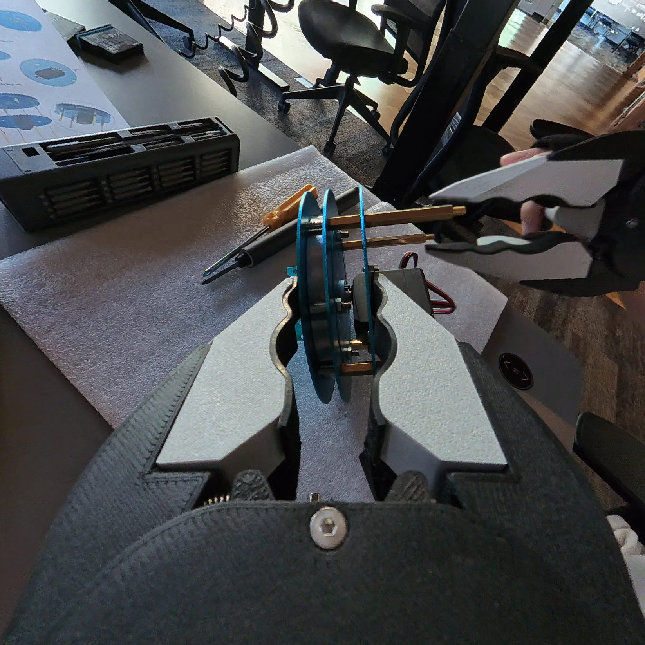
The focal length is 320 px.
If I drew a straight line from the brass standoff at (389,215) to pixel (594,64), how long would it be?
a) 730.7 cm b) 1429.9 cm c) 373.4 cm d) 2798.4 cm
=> a) 730.7 cm
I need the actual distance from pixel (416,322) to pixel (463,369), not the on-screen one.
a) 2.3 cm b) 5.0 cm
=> a) 2.3 cm
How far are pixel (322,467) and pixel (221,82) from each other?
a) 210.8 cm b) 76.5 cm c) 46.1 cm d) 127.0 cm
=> a) 210.8 cm
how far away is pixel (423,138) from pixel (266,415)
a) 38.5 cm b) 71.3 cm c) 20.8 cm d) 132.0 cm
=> b) 71.3 cm
